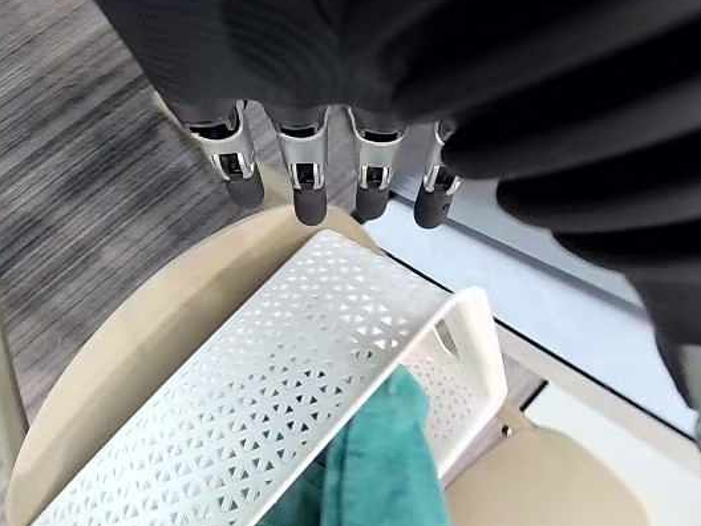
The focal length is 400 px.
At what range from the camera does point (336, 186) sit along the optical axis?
2.820 ft

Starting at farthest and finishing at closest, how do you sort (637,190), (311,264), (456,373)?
(456,373), (311,264), (637,190)

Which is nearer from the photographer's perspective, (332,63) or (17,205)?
(332,63)

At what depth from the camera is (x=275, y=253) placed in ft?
0.952

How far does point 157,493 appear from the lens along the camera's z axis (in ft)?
0.775

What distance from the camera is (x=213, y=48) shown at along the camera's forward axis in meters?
0.075

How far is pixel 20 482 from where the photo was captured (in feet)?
0.936

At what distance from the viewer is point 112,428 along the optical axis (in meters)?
0.283

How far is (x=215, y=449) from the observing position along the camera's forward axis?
234 millimetres

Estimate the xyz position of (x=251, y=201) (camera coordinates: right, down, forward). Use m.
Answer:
(-0.039, -0.025, 0.165)

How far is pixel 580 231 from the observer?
0.233ft

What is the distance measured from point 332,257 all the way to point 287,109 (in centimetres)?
17.7

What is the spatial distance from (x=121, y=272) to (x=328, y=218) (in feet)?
1.754

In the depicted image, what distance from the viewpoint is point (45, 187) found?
1.900 ft

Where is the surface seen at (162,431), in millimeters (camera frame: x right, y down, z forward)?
(-114, 103, 257)

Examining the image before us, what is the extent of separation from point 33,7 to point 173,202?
0.285 metres

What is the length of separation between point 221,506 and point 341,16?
233 millimetres

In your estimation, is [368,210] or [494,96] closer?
[494,96]

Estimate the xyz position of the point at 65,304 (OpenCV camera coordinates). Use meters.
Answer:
(-0.442, 0.065, 0.665)

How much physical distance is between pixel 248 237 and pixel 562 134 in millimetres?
244

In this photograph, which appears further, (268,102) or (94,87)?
(94,87)

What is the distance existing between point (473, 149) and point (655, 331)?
6.0 centimetres

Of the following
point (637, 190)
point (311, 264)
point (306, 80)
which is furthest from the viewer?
point (311, 264)
